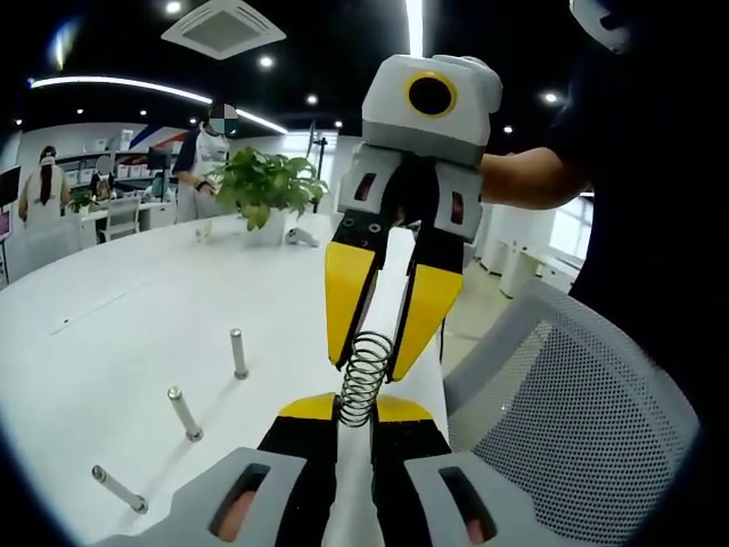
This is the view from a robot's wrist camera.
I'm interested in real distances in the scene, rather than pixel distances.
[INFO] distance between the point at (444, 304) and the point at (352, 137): 535.8 cm.
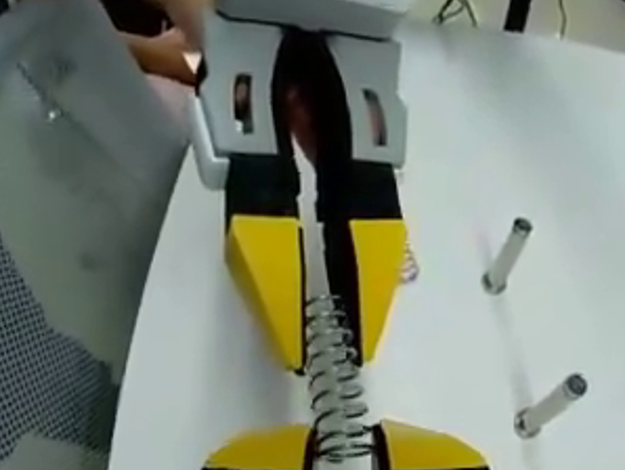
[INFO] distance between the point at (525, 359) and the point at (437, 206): 13.0 cm.
